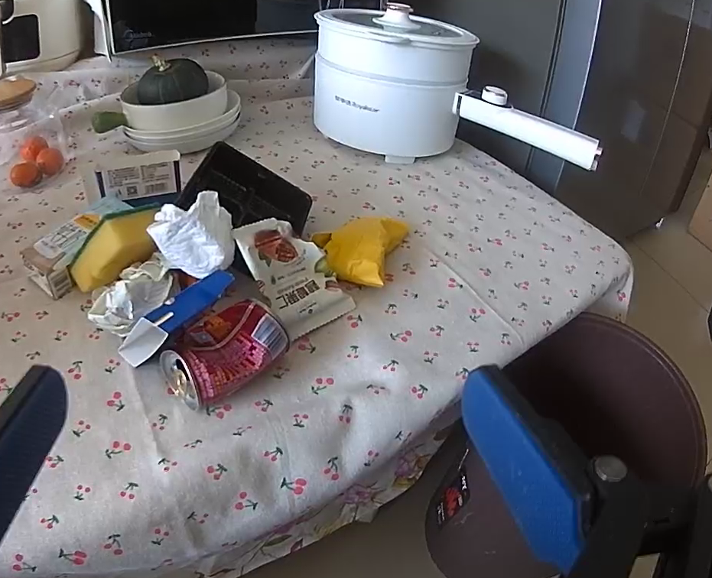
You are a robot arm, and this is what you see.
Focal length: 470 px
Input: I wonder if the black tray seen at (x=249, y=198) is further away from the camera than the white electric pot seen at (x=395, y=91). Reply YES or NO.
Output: NO.
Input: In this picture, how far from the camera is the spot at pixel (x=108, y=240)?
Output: About 319 millimetres.
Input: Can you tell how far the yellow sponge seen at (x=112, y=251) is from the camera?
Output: About 322 millimetres.
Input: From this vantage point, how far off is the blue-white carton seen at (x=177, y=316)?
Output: About 276 millimetres.
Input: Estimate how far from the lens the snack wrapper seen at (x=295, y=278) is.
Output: About 385 millimetres.
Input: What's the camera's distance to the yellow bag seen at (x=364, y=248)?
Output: About 427 millimetres.
